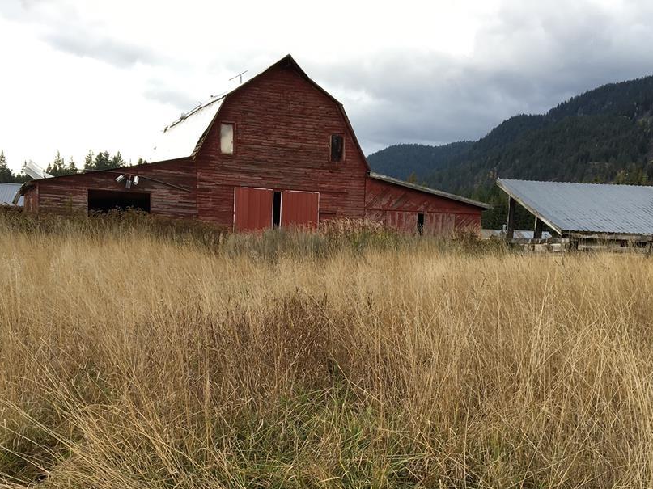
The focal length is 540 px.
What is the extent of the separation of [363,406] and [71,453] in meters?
1.62

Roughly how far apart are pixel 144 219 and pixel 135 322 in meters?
10.7

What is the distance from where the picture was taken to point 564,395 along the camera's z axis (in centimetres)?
292

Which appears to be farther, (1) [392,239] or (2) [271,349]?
(1) [392,239]

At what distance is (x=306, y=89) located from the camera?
79.0 ft

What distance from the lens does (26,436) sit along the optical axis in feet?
9.67

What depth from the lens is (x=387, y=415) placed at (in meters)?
3.04

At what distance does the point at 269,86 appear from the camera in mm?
23606

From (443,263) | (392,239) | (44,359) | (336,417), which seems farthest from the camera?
(392,239)

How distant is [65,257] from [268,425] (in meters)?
5.53

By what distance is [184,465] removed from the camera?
260cm

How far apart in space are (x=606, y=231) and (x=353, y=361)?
58.0 ft

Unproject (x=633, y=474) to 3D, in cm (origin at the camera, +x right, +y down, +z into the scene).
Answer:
(132, 99, 234)

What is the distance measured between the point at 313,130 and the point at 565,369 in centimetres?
2180

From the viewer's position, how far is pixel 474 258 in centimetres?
946

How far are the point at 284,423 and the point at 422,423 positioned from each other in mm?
770

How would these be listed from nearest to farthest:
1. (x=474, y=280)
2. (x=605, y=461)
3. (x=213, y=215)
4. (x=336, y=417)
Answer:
1. (x=605, y=461)
2. (x=336, y=417)
3. (x=474, y=280)
4. (x=213, y=215)

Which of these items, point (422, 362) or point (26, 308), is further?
point (26, 308)

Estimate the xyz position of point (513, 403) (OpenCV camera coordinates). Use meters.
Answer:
(1.02, 0.87, 2.95)

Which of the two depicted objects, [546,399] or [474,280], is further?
[474,280]

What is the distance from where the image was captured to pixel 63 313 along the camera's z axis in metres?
4.54

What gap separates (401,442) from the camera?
271 centimetres

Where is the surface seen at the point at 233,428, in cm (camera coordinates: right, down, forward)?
(-50, 99, 289)
